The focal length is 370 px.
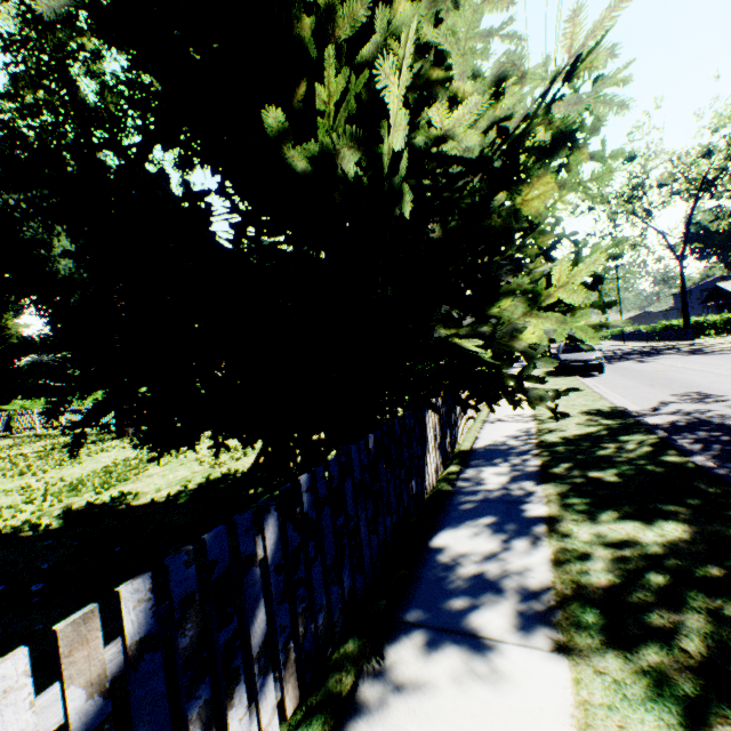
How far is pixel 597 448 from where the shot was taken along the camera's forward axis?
20.0 feet

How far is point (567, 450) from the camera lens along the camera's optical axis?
243 inches

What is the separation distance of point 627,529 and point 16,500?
1040 cm

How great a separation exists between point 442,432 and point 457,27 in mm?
5144

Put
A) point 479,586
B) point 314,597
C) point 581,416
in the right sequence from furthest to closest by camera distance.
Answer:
point 581,416, point 479,586, point 314,597

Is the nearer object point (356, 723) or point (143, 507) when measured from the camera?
point (356, 723)

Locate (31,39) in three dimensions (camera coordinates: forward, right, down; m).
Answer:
(12.56, -11.48, -11.21)

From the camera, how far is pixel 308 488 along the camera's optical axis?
97.2 inches

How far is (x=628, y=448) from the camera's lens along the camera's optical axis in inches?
233

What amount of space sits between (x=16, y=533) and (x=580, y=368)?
19.5m

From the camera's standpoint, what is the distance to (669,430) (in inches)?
279

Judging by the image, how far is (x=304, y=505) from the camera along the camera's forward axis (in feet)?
7.88

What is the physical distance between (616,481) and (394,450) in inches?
118

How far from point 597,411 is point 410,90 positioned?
8344 millimetres

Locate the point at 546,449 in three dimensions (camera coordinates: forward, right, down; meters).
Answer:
(6.36, 3.15, 1.46)

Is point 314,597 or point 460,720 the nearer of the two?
point 460,720

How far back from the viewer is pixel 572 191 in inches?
107

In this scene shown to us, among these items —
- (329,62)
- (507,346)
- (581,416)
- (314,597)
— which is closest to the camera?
(329,62)

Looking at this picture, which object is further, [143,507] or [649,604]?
[143,507]

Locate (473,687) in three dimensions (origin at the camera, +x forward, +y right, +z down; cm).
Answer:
(209, 62, 184)

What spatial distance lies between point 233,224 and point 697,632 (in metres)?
5.20

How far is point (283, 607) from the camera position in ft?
6.95

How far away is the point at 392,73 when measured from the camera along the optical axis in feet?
6.89
